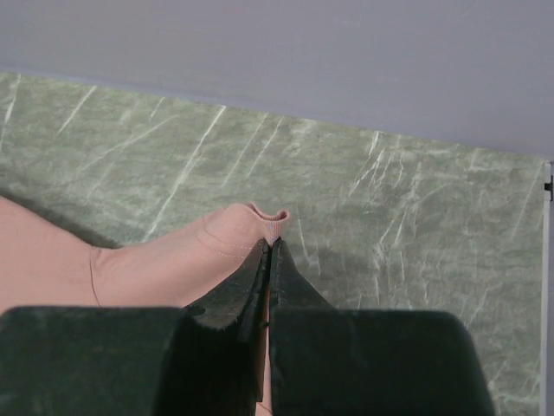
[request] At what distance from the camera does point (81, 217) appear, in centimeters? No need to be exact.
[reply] Maybe 34 cm.
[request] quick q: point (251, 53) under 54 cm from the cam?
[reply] yes
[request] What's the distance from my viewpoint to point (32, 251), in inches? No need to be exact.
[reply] About 13 in.
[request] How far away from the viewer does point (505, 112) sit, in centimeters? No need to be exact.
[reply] Roughly 28 cm from the viewpoint.
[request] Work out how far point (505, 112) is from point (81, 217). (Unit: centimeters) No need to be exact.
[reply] It comes to 40 cm.
